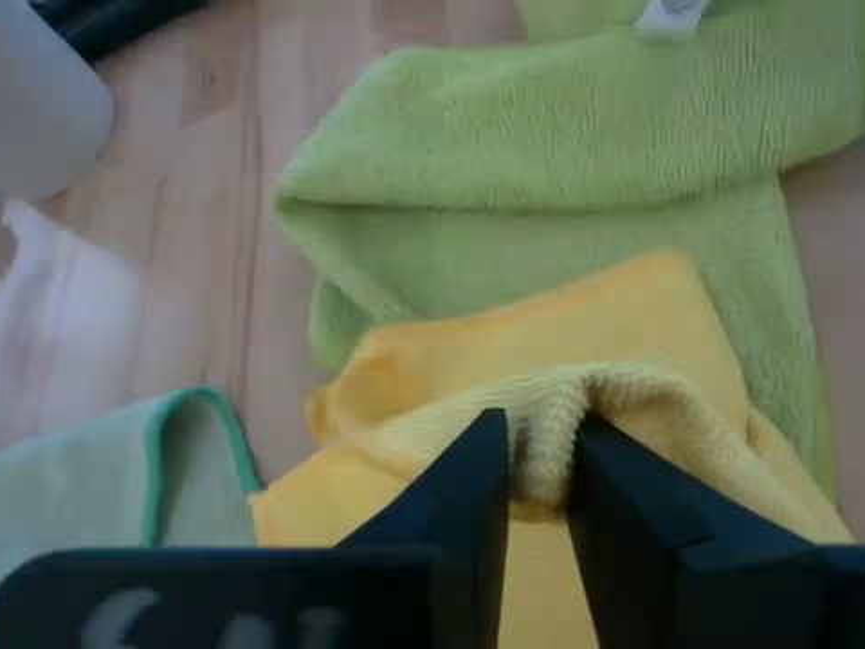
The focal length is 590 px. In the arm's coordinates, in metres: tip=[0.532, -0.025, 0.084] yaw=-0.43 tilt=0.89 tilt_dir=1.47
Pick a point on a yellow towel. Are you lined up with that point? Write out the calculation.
Yellow towel: pixel (552, 424)
Spot straight below the gripper: (529, 432)
Offset right in the picture ≈ 0.007 m
Offset up in the picture ≈ -0.004 m
Picture right, in the arm's axes = (cos(yaw), sin(yaw)) = (cos(-0.43), sin(-0.43)) = (0.909, -0.417)
Picture up, in the arm's axes = (-sin(yaw), cos(yaw)) = (0.417, 0.909)
Move = offset right × picture right + offset up × picture up = 0.007 × (0.909, -0.417) + (-0.004) × (0.417, 0.909) = (0.005, -0.007) m
Target = tip + move = (0.532, -0.025) + (0.005, -0.007) = (0.537, -0.032) m
Distance to move = √(0.005² + (-0.007)²) = 0.009 m
Lined up (within 0.02 m)? 0.009 < 0.02, so yes
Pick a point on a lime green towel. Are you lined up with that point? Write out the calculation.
Lime green towel: pixel (579, 163)
Spot straight below the gripper: (529, 432)
Offset right in the picture ≈ 0.005 m
Offset up in the picture ≈ 0.114 m
Picture right, in the arm's axes = (cos(yaw), sin(yaw)) = (cos(-0.43), sin(-0.43)) = (0.909, -0.417)
Picture up, in the arm's axes = (-sin(yaw), cos(yaw)) = (0.417, 0.909)
Move = offset right × picture right + offset up × picture up = 0.005 × (0.909, -0.417) + 0.114 × (0.417, 0.909) = (0.052, 0.102) m
Target = tip + move = (0.532, -0.025) + (0.052, 0.102) = (0.584, 0.077) m
Distance to move = √(0.052² + 0.102²) = 0.114 m
Lined up (within 0.02 m)? 0.114 ≥ 0.02, so no
